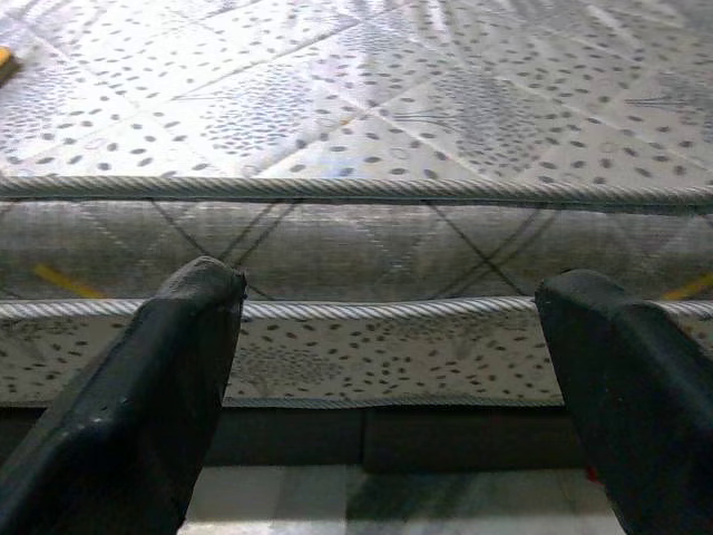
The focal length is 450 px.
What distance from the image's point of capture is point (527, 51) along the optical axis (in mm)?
350

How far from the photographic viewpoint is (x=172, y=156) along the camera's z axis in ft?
0.843

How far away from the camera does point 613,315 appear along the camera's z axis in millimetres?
72

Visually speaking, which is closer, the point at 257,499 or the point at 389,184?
the point at 389,184

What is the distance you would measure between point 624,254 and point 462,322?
0.097 meters

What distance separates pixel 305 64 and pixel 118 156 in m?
0.148

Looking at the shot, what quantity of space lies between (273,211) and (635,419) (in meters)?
0.198

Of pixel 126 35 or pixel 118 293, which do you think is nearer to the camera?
pixel 118 293

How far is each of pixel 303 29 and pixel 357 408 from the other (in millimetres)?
315

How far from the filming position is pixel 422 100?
0.299 m

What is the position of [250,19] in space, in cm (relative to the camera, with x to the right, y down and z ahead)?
(-8.9, -20.2, 37.7)

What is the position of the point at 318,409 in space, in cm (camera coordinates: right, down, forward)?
(-3.3, 12.5, 39.0)

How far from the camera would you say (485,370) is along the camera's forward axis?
327 millimetres

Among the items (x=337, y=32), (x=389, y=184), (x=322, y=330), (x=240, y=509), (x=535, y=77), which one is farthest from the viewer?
(x=240, y=509)

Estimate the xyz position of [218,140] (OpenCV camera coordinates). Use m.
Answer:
(-0.081, -0.071, 0.266)

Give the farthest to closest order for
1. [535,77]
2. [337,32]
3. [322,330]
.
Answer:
[337,32]
[535,77]
[322,330]

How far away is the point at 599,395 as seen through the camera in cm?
7.7

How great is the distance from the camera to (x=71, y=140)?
0.266m

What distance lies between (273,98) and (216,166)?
7.3cm

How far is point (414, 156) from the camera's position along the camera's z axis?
0.261 meters

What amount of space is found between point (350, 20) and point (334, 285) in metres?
0.248

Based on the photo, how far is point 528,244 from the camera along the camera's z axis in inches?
9.73
